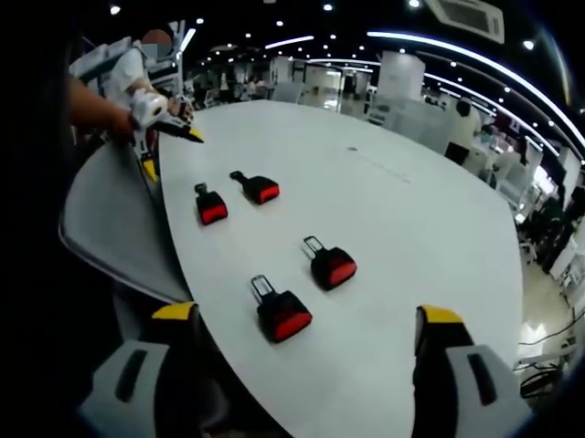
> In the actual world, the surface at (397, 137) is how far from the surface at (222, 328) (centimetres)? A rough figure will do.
Around 113 centimetres, point to point.
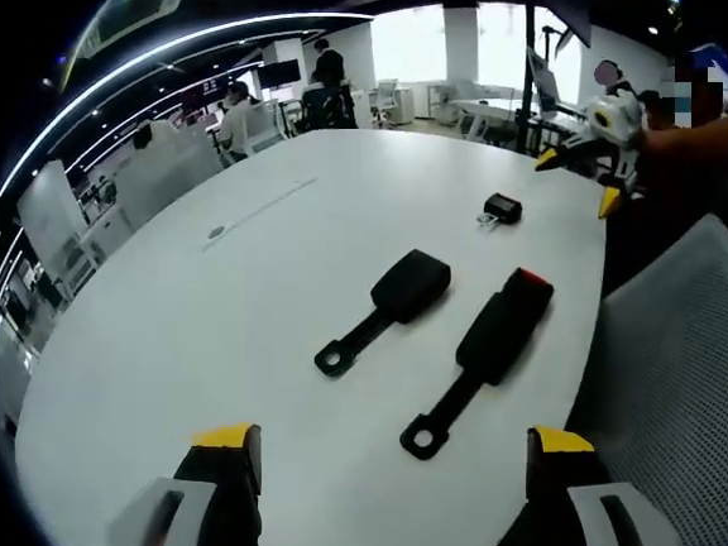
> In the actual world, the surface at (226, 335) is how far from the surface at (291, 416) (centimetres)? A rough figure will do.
Around 13 centimetres, point to point.
